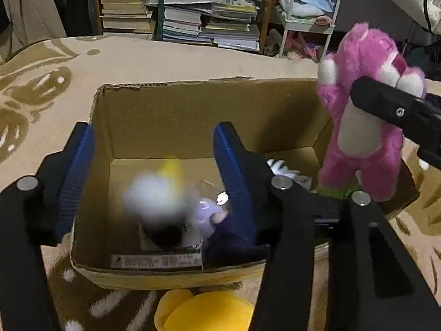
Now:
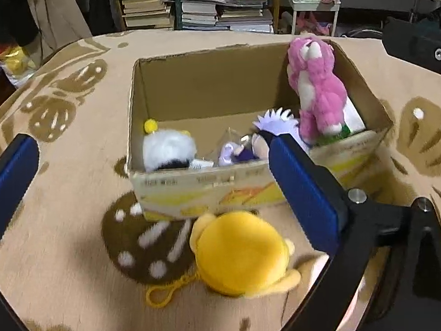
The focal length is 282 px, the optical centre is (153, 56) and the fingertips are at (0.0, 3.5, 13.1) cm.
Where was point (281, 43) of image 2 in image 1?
[286, 79]
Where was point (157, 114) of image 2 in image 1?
[125, 152]
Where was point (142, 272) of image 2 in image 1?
out of view
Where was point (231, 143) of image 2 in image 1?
[207, 199]
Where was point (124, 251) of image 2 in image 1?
[73, 320]
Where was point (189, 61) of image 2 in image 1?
[170, 93]
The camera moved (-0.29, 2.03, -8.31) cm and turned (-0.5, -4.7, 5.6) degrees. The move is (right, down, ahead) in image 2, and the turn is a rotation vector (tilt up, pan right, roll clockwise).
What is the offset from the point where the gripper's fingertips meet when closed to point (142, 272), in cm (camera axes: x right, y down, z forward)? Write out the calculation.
In image 1: out of view, so can't triangulate
Estimated depth ≈ 21.7 cm
Right of the camera ≈ -1.1 cm
Down from the camera ≈ 21.3 cm
Offset = (right, down, depth) - fingertips = (-1.1, 21.3, 21.7) - (0.0, 3.5, 13.1) = (-1.1, 17.8, 8.6) cm
Would closing now pinch that exact spot? no
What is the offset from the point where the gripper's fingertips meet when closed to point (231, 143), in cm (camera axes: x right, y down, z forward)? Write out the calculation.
In image 1: (207, 199)
Lens distortion: too large to triangulate
Estimated depth ≈ 31.4 cm
Right of the camera ≈ 9.2 cm
Down from the camera ≈ 10.3 cm
Offset = (right, down, depth) - fingertips = (9.2, 10.3, 31.4) - (0.0, 3.5, 13.1) = (9.2, 6.8, 18.3) cm
Would closing now pinch that exact spot? no
